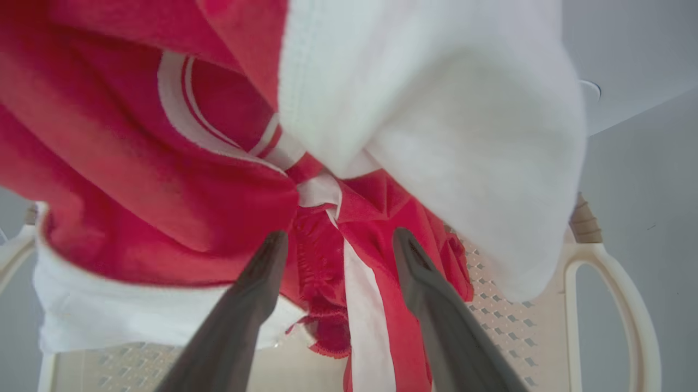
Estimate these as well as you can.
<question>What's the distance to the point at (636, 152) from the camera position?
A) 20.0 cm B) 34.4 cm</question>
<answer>B)</answer>
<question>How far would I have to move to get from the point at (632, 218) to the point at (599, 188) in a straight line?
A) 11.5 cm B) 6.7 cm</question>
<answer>B)</answer>
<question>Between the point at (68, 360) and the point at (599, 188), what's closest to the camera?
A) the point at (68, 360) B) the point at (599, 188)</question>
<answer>A)</answer>
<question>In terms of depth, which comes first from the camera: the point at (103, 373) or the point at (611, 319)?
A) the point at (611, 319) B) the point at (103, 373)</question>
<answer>B)</answer>
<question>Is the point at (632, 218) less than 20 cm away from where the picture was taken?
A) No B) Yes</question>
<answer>A)</answer>
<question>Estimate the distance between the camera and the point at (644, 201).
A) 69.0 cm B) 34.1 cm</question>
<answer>B)</answer>
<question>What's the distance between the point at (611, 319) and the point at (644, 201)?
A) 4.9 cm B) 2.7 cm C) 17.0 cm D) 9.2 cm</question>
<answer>C)</answer>
